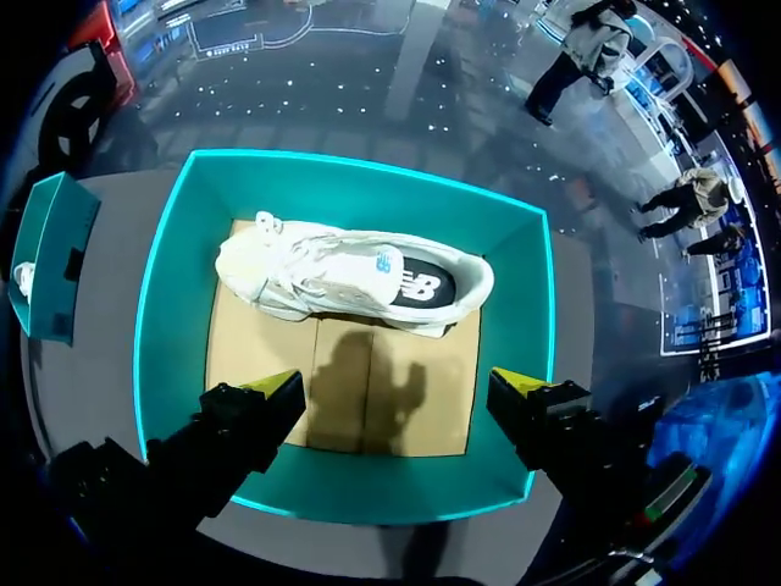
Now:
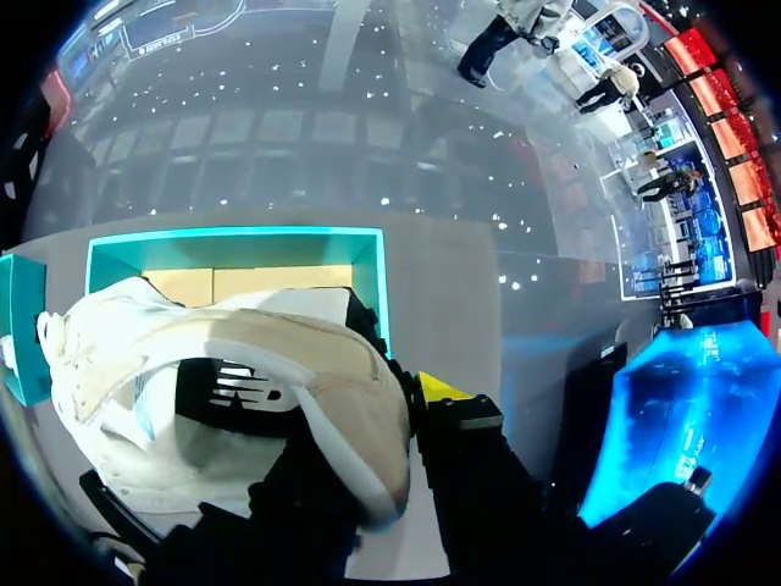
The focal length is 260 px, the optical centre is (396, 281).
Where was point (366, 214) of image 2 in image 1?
hidden
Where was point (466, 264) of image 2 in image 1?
[572, 277]
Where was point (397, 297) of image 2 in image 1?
hidden
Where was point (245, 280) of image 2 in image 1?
hidden
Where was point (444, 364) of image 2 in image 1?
hidden
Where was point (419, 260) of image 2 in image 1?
hidden
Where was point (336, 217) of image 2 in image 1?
hidden
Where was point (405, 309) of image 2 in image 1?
hidden
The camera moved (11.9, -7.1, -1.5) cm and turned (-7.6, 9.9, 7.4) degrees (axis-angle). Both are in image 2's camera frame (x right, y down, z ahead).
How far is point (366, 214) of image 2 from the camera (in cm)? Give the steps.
Match in image 1: hidden, so can't triangulate
Depth by eye: about 40.8 cm
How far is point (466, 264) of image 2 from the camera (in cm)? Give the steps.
Match in image 1: (572, 277)
Lens distortion: too large to triangulate
Depth by eye: about 46.2 cm
